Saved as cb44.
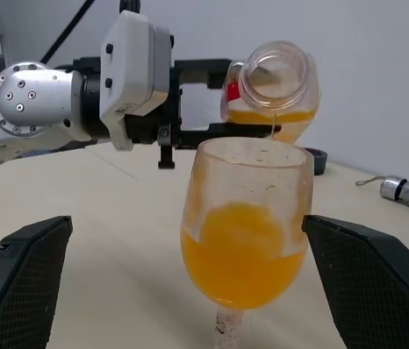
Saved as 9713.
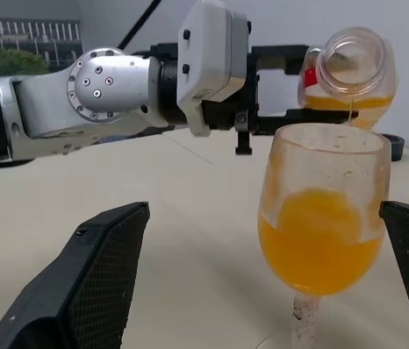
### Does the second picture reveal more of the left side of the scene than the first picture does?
Yes

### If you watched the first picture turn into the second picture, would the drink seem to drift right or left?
Right

